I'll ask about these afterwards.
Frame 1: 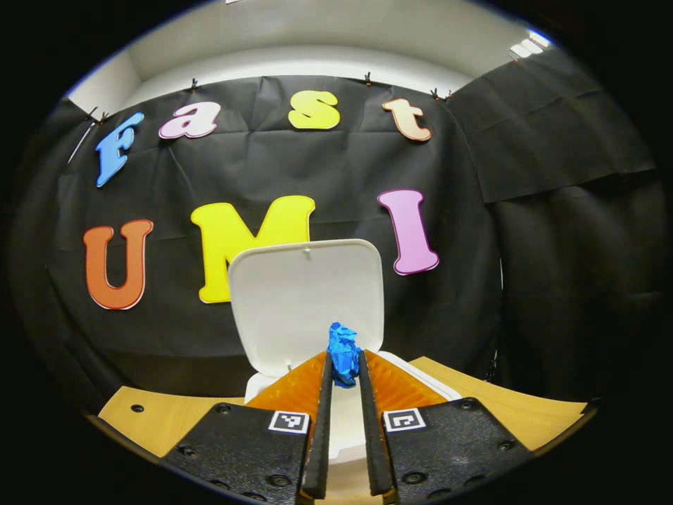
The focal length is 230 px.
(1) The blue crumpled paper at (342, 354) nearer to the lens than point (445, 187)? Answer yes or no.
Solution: Yes
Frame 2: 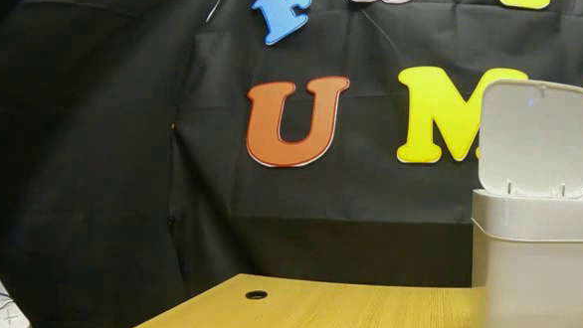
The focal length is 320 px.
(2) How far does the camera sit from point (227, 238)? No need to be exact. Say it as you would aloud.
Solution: Eighty-four centimetres
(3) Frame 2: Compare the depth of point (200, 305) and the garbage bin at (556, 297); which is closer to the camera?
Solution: The garbage bin at (556, 297)
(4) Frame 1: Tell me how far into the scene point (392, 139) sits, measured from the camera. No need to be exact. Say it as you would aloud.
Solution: Seventy-four centimetres
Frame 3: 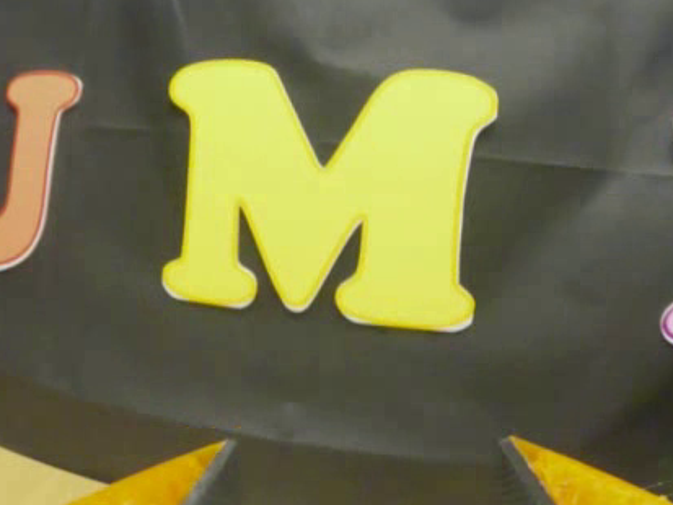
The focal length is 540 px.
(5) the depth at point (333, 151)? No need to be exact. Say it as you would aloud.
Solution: Fifty-two centimetres
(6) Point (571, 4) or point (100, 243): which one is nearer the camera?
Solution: Point (571, 4)
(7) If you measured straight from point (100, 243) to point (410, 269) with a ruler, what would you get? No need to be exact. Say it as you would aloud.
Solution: Thirty-six centimetres
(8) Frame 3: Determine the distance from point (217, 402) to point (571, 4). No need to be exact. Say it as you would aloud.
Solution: Sixty-five centimetres
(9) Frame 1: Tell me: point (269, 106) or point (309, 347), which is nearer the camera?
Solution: Point (309, 347)
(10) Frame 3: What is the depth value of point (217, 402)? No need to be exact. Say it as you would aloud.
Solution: Fifty-eight centimetres
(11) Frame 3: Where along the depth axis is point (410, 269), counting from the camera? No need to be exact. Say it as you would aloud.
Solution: Fifty-three centimetres
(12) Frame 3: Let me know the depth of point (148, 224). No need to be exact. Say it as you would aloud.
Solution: Fifty-six centimetres
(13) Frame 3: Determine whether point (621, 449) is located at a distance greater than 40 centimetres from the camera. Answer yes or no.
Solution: Yes
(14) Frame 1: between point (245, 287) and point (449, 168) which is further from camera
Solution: Point (449, 168)
